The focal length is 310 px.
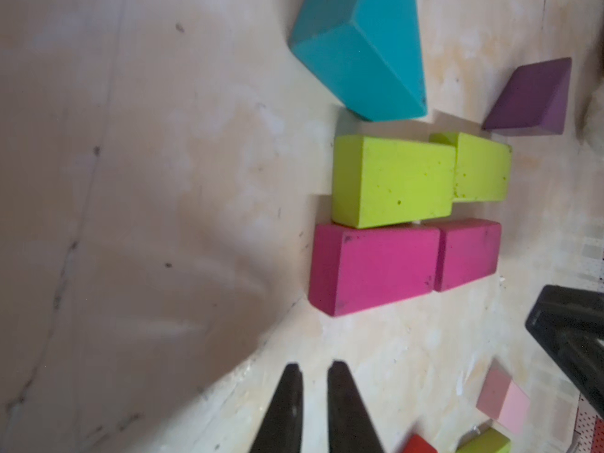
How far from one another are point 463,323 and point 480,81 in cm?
13.6

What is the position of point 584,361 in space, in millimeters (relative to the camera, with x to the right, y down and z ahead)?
(127, 57, 140)

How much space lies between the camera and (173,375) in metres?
0.092

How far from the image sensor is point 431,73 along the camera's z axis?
13.8 cm

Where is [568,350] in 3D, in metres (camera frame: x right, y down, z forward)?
(0.123, 0.053, 0.143)

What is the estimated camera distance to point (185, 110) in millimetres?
81

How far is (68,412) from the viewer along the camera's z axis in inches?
3.10

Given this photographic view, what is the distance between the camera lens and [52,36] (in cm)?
6.3

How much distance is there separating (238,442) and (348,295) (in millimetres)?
58

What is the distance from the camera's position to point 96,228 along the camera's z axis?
0.075m

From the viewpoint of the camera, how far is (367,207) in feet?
0.346

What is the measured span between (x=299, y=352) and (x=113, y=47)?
10.4 cm

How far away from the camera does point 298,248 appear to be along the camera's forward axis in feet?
0.362

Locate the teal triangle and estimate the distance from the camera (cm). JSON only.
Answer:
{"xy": [364, 25], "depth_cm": 7.4}

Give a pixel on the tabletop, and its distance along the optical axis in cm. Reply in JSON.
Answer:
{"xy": [57, 171], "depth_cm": 6.8}

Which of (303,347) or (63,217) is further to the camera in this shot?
(303,347)

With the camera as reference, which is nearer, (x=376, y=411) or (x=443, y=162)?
(x=443, y=162)

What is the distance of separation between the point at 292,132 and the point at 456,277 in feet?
0.350

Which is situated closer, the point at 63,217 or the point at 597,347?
the point at 63,217
